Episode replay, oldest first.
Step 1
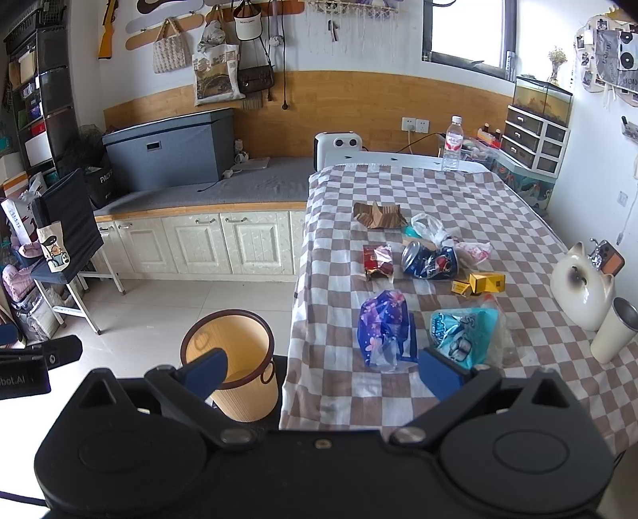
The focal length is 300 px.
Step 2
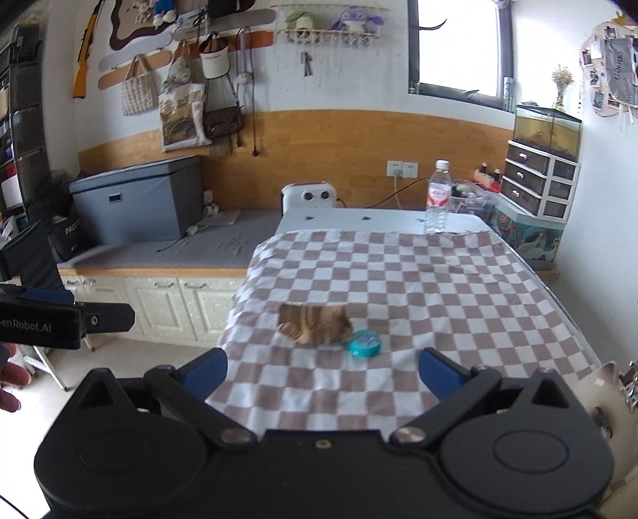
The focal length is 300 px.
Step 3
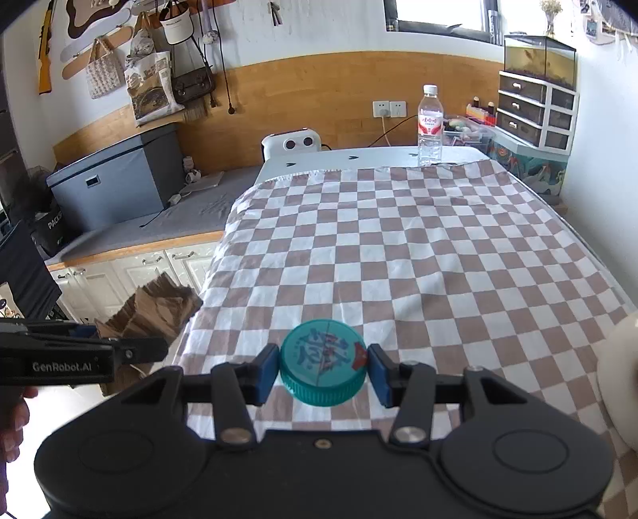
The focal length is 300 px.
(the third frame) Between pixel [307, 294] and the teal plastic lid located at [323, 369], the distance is 26.6 cm.
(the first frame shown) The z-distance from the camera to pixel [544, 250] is 60.0 cm.
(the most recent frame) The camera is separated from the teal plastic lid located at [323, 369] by 12.5 cm.
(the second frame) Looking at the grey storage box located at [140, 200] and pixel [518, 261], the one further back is the grey storage box located at [140, 200].
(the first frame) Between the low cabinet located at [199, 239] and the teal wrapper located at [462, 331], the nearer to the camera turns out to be the teal wrapper.
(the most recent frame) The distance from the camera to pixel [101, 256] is 106.0 cm.
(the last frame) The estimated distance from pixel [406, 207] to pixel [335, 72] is 103.6 cm.
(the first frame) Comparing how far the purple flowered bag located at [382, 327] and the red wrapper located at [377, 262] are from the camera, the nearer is the purple flowered bag.
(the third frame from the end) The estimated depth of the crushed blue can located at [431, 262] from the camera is 51.6 cm.
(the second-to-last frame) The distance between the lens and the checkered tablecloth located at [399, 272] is 63.4 cm.
